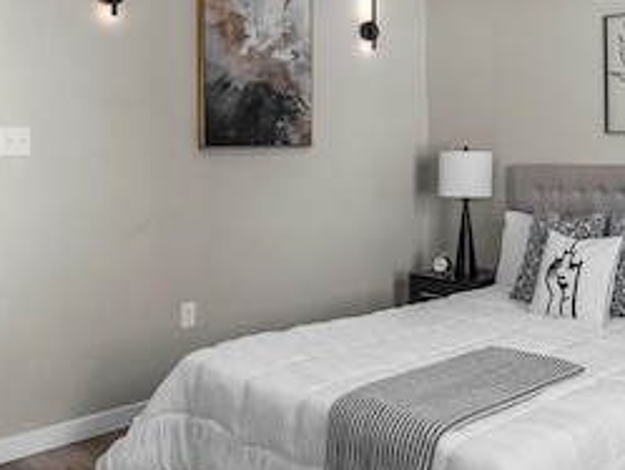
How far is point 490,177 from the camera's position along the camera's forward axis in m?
4.52

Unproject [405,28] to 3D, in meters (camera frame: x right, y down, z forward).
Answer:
(0.57, -1.28, 4.90)

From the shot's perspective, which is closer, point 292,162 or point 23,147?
point 23,147

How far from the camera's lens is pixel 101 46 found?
379 cm

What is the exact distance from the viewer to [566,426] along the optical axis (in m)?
2.19

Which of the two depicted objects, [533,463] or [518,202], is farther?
[518,202]

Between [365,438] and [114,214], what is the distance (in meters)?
1.98

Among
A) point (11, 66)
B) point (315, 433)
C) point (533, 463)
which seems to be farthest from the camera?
point (11, 66)

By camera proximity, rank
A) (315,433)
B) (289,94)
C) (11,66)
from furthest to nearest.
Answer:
1. (289,94)
2. (11,66)
3. (315,433)

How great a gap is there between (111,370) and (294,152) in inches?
54.4

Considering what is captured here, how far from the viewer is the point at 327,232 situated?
4.65m

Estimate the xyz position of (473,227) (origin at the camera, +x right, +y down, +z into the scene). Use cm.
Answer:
(98, -4, 483)

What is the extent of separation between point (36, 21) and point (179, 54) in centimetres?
64

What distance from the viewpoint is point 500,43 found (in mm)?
4531

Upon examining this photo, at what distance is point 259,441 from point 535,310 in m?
1.39

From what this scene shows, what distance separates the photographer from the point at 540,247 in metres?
3.73

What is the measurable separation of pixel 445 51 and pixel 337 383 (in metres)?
2.84

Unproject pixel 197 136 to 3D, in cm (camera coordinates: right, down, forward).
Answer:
(-54, -49, 411)

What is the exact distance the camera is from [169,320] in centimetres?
413

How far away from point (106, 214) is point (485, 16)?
2.36 metres

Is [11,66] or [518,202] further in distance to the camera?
[518,202]

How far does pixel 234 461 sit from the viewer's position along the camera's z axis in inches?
114

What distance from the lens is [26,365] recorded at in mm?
3757
